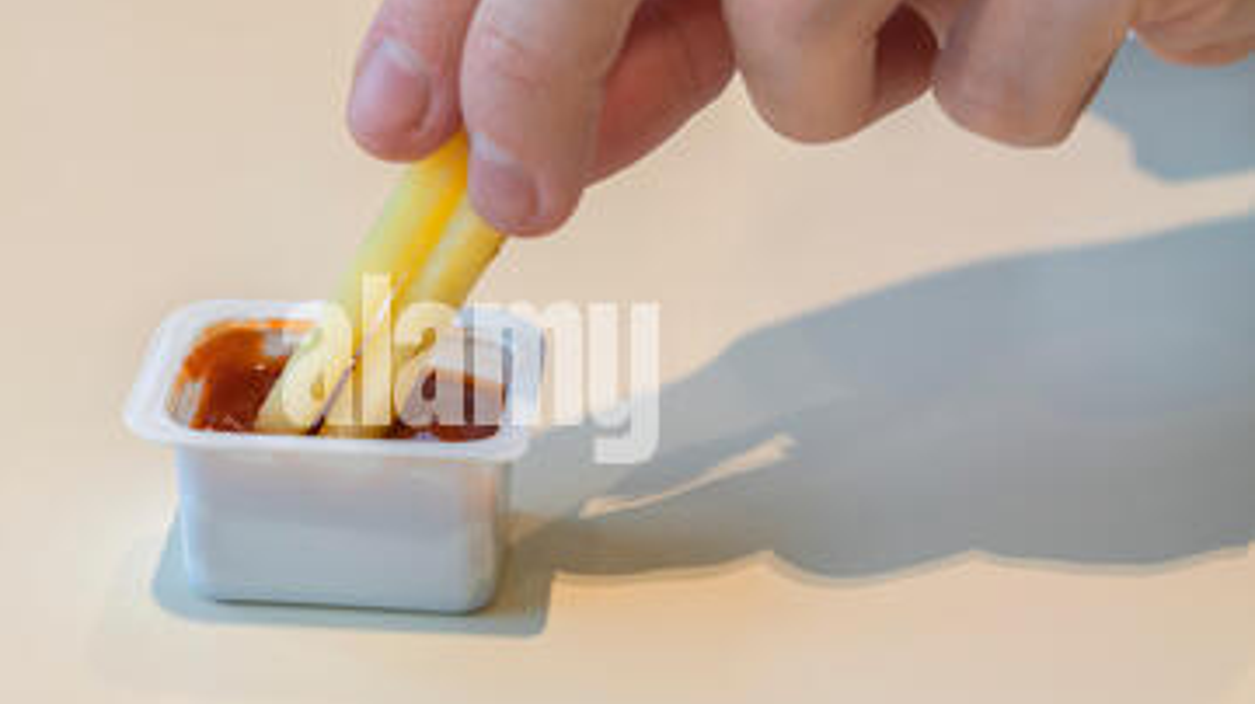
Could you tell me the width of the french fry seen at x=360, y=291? 0.7 cm
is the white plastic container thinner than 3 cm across no
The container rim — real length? 5.9 cm
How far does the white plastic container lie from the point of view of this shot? 39.5 cm
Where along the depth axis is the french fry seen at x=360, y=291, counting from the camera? 39.7 cm
